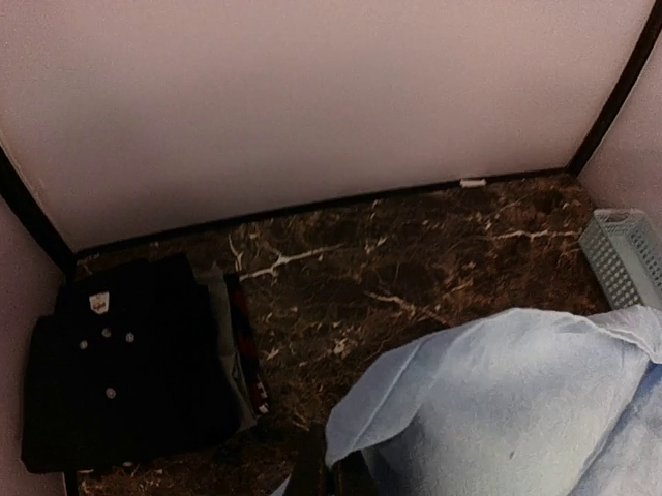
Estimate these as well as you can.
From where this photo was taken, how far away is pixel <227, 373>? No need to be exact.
Looks like 0.39 meters.
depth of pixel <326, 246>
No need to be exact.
0.56 meters from the camera.
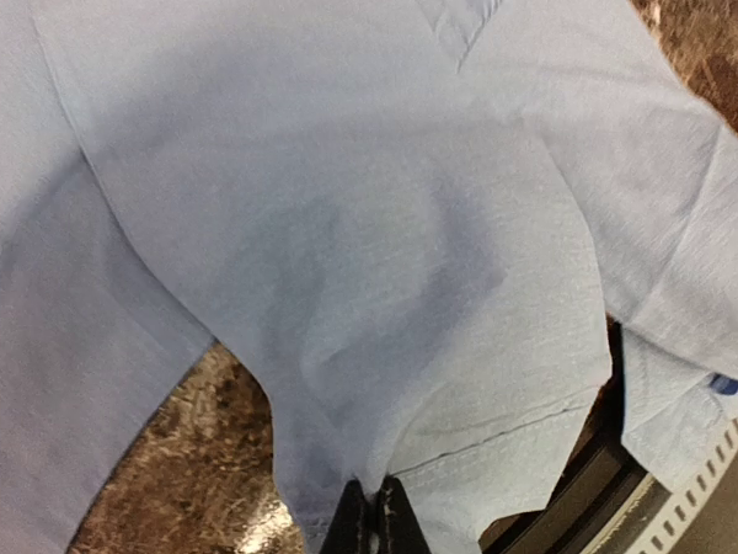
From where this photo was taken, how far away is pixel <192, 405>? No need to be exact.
Looks like 0.14 meters.
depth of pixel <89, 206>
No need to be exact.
0.14 meters from the camera.
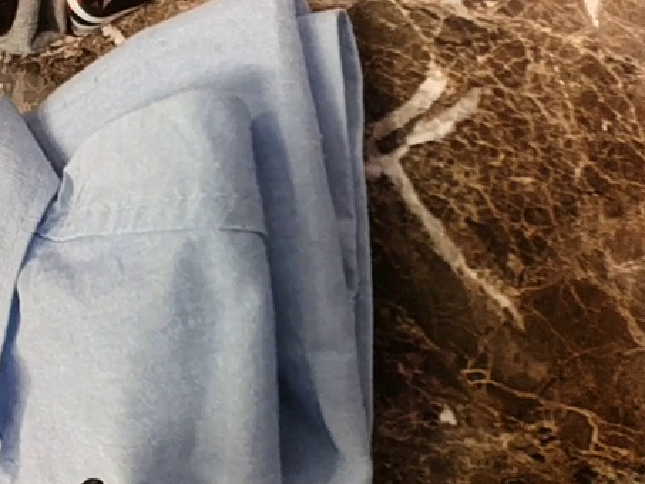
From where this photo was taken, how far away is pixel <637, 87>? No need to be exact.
Looks like 0.08 meters.
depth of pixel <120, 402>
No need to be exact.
0.09 meters from the camera.
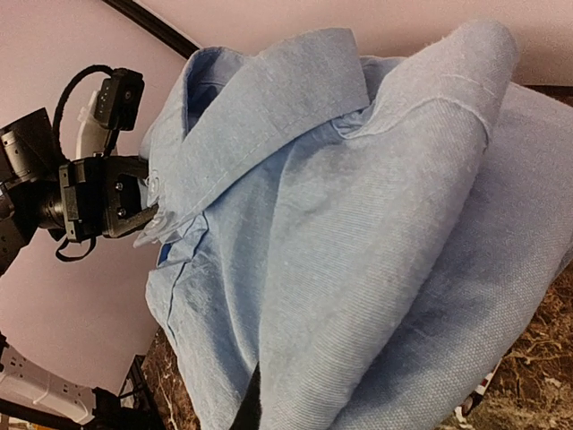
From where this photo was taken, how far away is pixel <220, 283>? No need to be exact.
Looks like 0.14 meters.
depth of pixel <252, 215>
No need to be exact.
0.13 meters from the camera.
